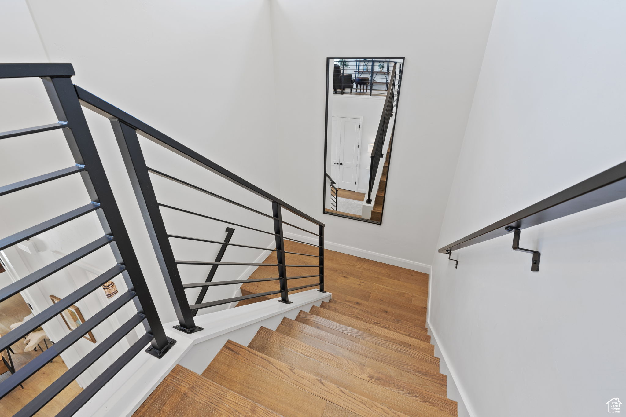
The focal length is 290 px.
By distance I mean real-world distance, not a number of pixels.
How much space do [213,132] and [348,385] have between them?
1.97m

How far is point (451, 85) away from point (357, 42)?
931 millimetres

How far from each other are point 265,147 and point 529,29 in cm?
238

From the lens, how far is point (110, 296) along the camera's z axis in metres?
1.80

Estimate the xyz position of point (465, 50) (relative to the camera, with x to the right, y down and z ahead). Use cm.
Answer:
(123, -128, 233)

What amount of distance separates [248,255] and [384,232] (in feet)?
5.29

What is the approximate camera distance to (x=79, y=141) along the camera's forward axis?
2.12ft

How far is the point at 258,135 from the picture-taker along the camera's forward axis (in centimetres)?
298

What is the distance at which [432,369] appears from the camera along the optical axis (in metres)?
1.81

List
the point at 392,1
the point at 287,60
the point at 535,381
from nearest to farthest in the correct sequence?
the point at 535,381
the point at 392,1
the point at 287,60

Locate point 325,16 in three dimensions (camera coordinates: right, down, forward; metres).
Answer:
(0.12, -1.76, 2.64)

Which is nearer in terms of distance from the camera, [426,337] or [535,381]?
[535,381]

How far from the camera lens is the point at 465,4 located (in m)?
2.21

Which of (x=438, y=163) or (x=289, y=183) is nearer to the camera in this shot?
(x=438, y=163)

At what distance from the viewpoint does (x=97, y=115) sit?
1.39m

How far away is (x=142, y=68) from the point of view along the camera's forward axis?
1603mm

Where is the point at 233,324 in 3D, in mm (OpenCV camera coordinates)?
(-377, 552, 1362)

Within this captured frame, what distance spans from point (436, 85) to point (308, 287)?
2.06 meters

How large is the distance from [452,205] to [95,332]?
294cm

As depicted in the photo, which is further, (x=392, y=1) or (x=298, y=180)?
(x=298, y=180)

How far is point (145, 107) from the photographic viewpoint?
5.44ft

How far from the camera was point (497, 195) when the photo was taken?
140 centimetres

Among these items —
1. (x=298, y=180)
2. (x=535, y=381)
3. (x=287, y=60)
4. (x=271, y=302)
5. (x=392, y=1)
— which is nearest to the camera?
(x=535, y=381)
